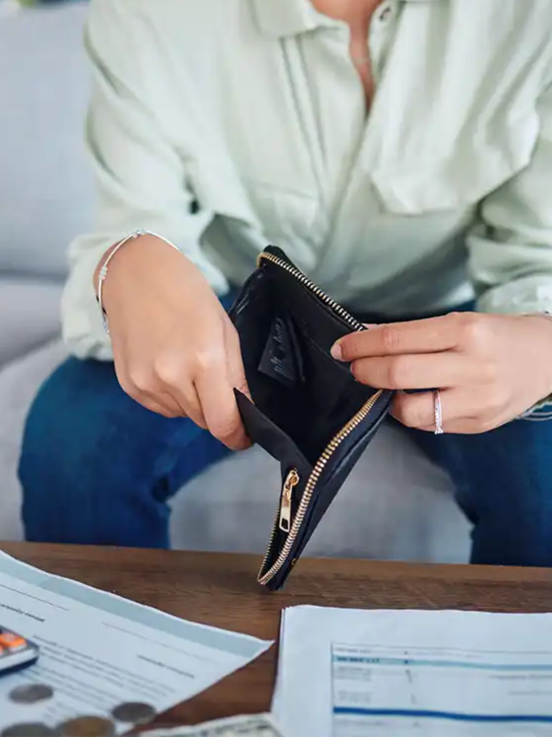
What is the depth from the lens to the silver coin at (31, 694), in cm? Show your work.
Edge pixels: (8, 695), (53, 692)
Real size across the view ~ 2.1 cm
Size in pixels = sqrt((53 - 8)**2 + (695 - 692)**2) = 45 px
Focal length ~ 890 px
Distance = focal length * real size / size in pixels = 890 * 2.1 / 45 = 41.5 cm
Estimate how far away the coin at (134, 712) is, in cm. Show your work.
Edge pixels: (111, 712), (156, 712)
Real size across the view ~ 2.0 cm
Size in pixels = 156 - 111 = 45 px
Distance = focal length * real size / size in pixels = 890 * 2.0 / 45 = 39.6 cm
